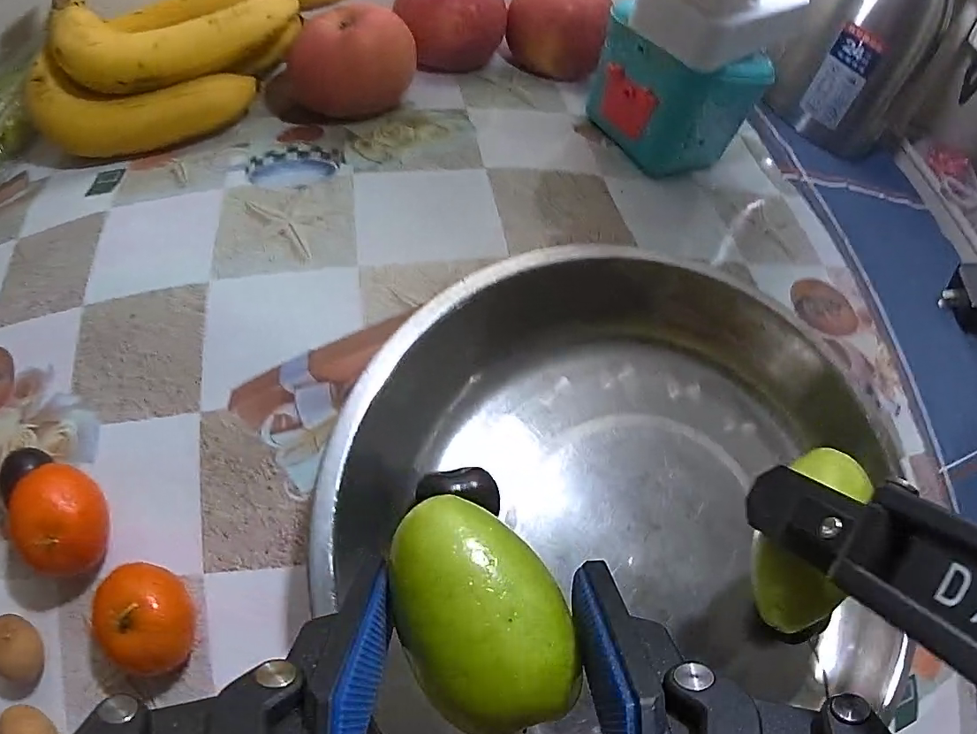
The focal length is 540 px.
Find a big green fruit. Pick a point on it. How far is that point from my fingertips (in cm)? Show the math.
Where the fingertips would meet: pixel (476, 569), depth ≈ 13.1 cm
Big green fruit: pixel (485, 630), depth ≈ 9.4 cm
Ahead = object depth − fingertip depth = 9.4 − 13.1 = -3.7 cm
Right of the fingertips ≈ 0.2 cm
Down from the fingertips ≈ 0.2 cm
Total distance = √(ahead² + right² + down²) = √((-3.7)² + 0.2² + 0.2²) = 3.7 cm
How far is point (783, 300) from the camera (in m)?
0.251
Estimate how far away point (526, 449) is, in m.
0.200
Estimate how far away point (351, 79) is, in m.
0.234
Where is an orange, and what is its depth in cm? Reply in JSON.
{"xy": [58, 515], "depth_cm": 13.6}
